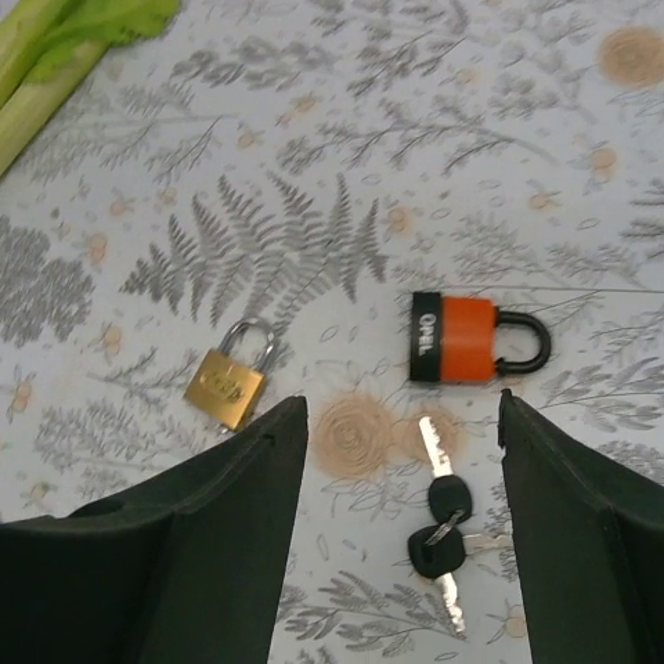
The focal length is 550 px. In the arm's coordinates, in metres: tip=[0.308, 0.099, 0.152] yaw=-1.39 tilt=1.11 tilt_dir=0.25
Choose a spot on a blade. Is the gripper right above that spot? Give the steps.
Blade: at (441, 466)
Going straight down, the gripper lands at: (437, 435)
Offset right in the picture ~ 0.002 m
Offset up in the picture ~ -0.016 m
Picture right, in the arm's axes = (cos(yaw), sin(yaw)) = (cos(-1.39), sin(-1.39)) = (0.180, -0.984)
Picture up, in the arm's axes = (-sin(yaw), cos(yaw)) = (0.984, 0.180)
Move = offset right * picture right + offset up * picture up = 0.002 * (0.180, -0.984) + (-0.016) * (0.984, 0.180) = (-0.015, -0.005) m
Target = tip + move = (0.308, 0.099) + (-0.015, -0.005) = (0.293, 0.094) m
Distance to move = sqrt((-0.015)**2 + (-0.005)**2) = 0.016 m
Lined up (within 0.02 m)? 0.016 < 0.02, so yes
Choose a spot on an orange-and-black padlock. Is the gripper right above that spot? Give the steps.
Orange-and-black padlock: at (451, 328)
Going straight down, the gripper lands at: (437, 435)
Offset right in the picture ~ 0.009 m
Offset up in the picture ~ 0.050 m
Picture right, in the arm's axes = (cos(yaw), sin(yaw)) = (cos(-1.39), sin(-1.39)) = (0.180, -0.984)
Picture up, in the arm's axes = (-sin(yaw), cos(yaw)) = (0.984, 0.180)
Move = offset right * picture right + offset up * picture up = 0.009 * (0.180, -0.984) + 0.050 * (0.984, 0.180) = (0.051, 0.000) m
Target = tip + move = (0.308, 0.099) + (0.051, 0.000) = (0.359, 0.099) m
Distance to move = sqrt(0.051**2 + 0.000**2) = 0.051 m
Lined up (within 0.02 m)? 0.051 >= 0.02, so no
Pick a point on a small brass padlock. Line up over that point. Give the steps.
Small brass padlock: at (223, 388)
Going straight down, the gripper lands at: (437, 435)
Offset right in the picture ~ -0.112 m
Offset up in the picture ~ 0.023 m
Picture right, in the arm's axes = (cos(yaw), sin(yaw)) = (cos(-1.39), sin(-1.39)) = (0.180, -0.984)
Picture up, in the arm's axes = (-sin(yaw), cos(yaw)) = (0.984, 0.180)
Move = offset right * picture right + offset up * picture up = -0.112 * (0.180, -0.984) + 0.023 * (0.984, 0.180) = (0.002, 0.114) m
Target = tip + move = (0.308, 0.099) + (0.002, 0.114) = (0.310, 0.213) m
Distance to move = sqrt(0.002**2 + 0.114**2) = 0.114 m
Lined up already (within 0.02 m)? 0.114 >= 0.02, so no
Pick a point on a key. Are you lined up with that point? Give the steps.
Key: at (451, 498)
Going straight down, the gripper lands at: (437, 435)
Offset right in the picture ~ 0.007 m
Offset up in the picture ~ -0.031 m
Picture right, in the arm's axes = (cos(yaw), sin(yaw)) = (cos(-1.39), sin(-1.39)) = (0.180, -0.984)
Picture up, in the arm's axes = (-sin(yaw), cos(yaw)) = (0.984, 0.180)
Move = offset right * picture right + offset up * picture up = 0.007 * (0.180, -0.984) + (-0.031) * (0.984, 0.180) = (-0.029, -0.012) m
Target = tip + move = (0.308, 0.099) + (-0.029, -0.012) = (0.279, 0.087) m
Distance to move = sqrt((-0.029)**2 + (-0.012)**2) = 0.031 m
Lined up (within 0.02 m)? 0.031 >= 0.02, so no
